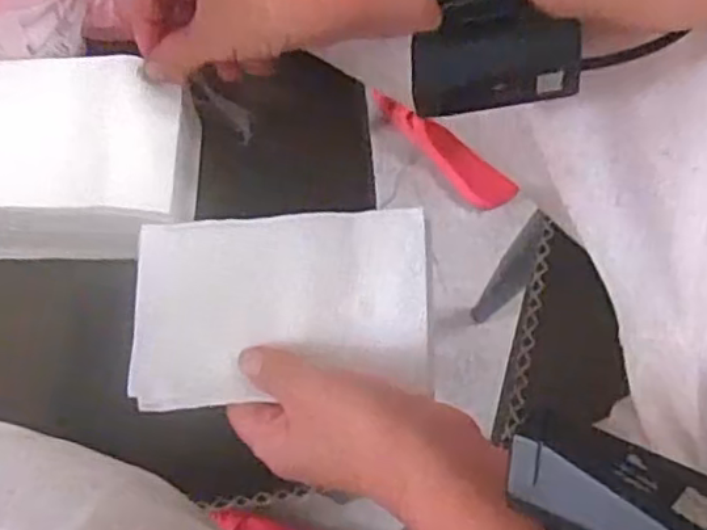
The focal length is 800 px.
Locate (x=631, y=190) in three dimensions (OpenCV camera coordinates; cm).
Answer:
(12.4, -3.3, 36.0)

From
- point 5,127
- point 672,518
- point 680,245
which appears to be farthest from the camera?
point 5,127

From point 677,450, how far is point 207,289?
219 mm

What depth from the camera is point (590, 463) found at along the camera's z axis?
25.0cm

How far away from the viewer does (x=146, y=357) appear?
0.375 m

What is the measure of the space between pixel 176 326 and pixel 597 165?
0.211m

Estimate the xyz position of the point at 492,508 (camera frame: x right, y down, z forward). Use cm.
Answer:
(4.9, 8.7, 28.5)

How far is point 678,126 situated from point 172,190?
0.799ft

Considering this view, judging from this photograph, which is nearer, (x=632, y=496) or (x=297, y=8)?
(x=632, y=496)

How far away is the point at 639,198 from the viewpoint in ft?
1.174

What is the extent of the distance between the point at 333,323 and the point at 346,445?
0.249 feet

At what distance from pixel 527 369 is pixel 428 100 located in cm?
16.9

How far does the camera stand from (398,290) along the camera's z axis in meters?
0.369

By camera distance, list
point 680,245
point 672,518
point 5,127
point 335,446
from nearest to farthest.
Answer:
point 672,518 < point 335,446 < point 680,245 < point 5,127

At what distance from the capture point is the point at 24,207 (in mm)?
404

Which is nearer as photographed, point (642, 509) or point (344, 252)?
point (642, 509)

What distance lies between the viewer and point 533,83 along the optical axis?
0.337 meters

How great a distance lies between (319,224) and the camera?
379 mm

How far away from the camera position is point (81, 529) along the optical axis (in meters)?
0.310

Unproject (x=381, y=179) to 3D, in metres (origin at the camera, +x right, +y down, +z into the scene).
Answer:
(0.033, -0.103, 0.957)

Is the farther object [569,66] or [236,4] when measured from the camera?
[236,4]

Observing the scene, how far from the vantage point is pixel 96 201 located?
405mm

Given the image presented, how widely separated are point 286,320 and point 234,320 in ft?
0.083
